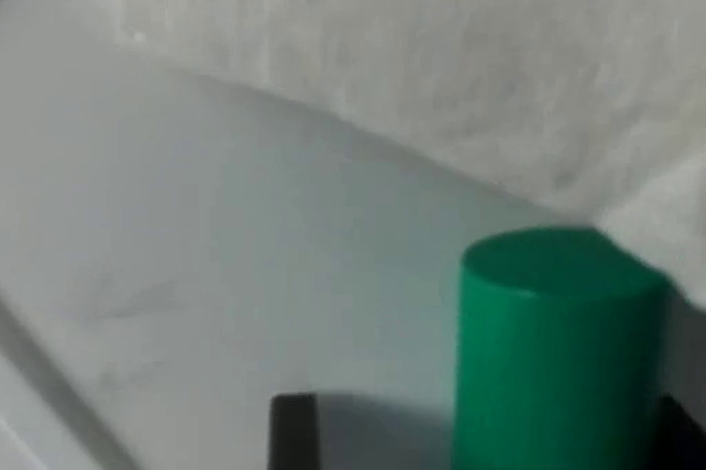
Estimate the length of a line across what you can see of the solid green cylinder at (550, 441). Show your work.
Real size ≈ 2.8 cm
Edge pixels: (452, 436), (651, 447)
Size in pixels = √((651 − 452)² + (447 − 436)²) = 199 px
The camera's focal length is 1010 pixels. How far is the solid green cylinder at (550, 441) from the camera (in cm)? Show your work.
Depth = focal length × real size / size in pixels = 1010 × 2.8 / 199 = 14.2 cm
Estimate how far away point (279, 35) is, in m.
0.104
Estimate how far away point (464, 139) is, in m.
0.106
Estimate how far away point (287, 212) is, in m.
0.149
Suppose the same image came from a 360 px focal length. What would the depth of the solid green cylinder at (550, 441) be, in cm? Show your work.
Depth = focal length × real size / size in pixels = 360 × 2.8 / 199 = 5.1 cm
